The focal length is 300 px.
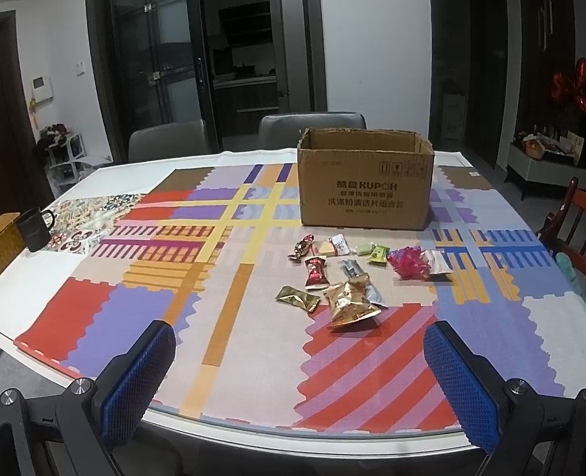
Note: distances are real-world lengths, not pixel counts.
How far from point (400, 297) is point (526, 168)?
236.0 cm

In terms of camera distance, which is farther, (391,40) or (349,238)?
(391,40)

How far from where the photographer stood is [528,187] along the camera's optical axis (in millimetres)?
1983

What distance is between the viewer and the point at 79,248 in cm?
58.3

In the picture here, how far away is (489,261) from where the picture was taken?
434 mm

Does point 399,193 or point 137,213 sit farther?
point 137,213

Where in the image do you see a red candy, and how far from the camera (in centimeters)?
(315, 272), 43.4 centimeters

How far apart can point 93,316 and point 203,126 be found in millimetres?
890

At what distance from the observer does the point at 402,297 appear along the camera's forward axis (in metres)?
0.399

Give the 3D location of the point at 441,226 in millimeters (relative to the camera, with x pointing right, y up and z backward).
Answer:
(285, 21, -531)

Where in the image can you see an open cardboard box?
[365,179]

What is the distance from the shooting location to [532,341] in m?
0.295

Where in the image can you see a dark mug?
(34,228)

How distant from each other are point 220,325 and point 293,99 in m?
1.692

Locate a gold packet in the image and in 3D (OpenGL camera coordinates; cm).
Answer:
(350,305), at (6.9, -8.2, -35.5)

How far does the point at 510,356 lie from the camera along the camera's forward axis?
11.27 inches

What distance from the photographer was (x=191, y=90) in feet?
5.621

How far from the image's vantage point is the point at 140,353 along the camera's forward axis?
8.5 cm

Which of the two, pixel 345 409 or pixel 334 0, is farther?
pixel 334 0

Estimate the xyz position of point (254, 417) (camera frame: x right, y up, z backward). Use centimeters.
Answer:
(-4.1, -18.9, -27.5)

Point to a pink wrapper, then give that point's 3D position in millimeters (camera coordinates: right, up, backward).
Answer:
(409, 261), at (170, -34, -415)

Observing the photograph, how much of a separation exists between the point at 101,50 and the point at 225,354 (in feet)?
7.304
